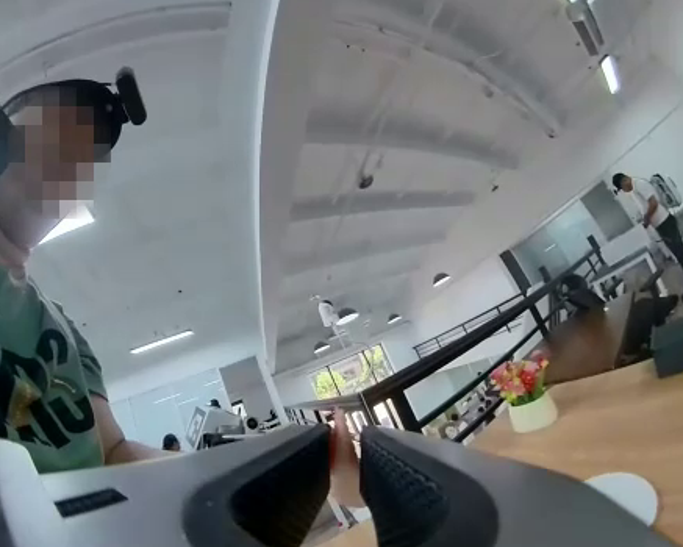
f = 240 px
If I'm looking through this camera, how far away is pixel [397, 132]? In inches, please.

About 123.0 in.

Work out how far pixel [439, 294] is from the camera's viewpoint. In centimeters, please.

About 787.3 cm.

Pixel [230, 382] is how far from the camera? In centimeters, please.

About 469.0 cm.

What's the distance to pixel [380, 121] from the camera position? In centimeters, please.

About 287.8 cm.

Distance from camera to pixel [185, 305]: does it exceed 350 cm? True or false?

True.

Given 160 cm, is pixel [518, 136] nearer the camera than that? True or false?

False.

